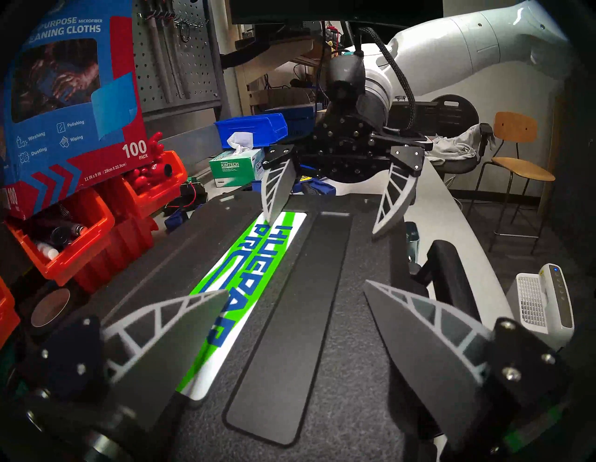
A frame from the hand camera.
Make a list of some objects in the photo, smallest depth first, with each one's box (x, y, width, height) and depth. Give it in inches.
1. orange plastic bin: [5, 188, 110, 98], 9.0 in
2. orange plastic bin: [94, 151, 93, 70], 10.8 in
3. green tissue box: [209, 148, 55, 39], 22.9 in
4. blue plastic bin: [215, 113, 73, 36], 23.5 in
5. white plastic bag: [227, 132, 26, 23], 24.4 in
6. black office chair: [432, 95, 61, 85], 60.5 in

